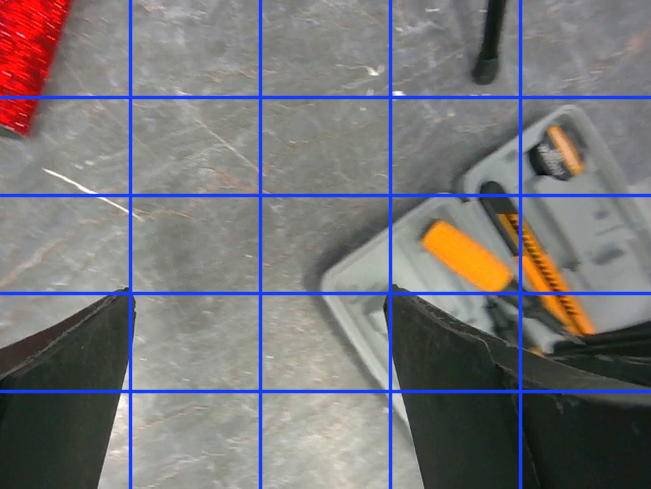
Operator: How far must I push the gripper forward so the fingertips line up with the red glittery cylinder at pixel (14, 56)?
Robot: 16.7 cm
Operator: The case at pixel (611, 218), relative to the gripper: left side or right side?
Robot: right
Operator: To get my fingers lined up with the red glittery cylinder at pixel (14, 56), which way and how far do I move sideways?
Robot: left: 14.5 cm
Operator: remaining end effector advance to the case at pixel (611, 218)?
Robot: 15.7 cm
